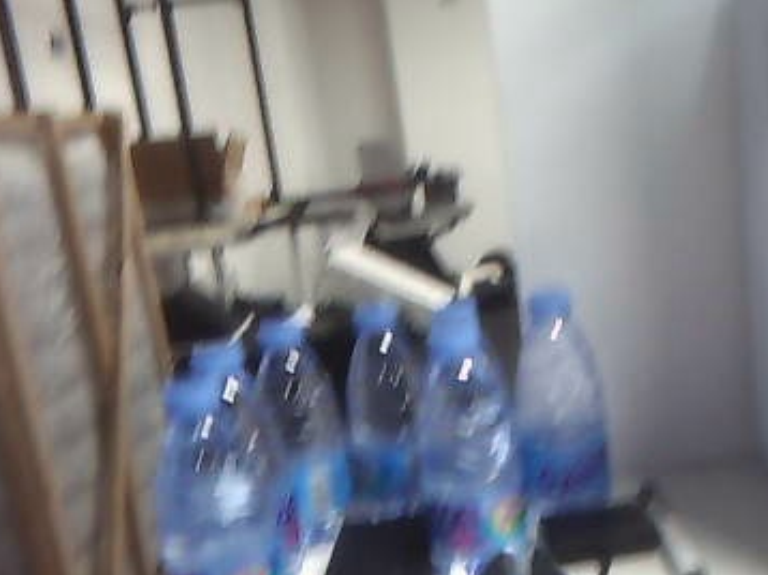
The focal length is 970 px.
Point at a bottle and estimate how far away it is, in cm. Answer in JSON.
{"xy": [565, 436], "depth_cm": 71.1}
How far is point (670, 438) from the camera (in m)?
0.80
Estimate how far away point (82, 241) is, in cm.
229.1
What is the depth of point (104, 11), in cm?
423.5
